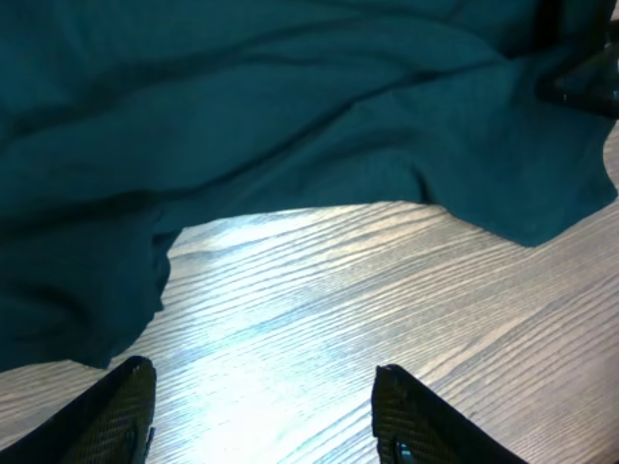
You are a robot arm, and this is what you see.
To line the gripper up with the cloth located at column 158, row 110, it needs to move 68 millimetres to the left.
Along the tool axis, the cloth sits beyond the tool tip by 202 millimetres.
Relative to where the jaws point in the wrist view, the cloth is 20 millimetres up.
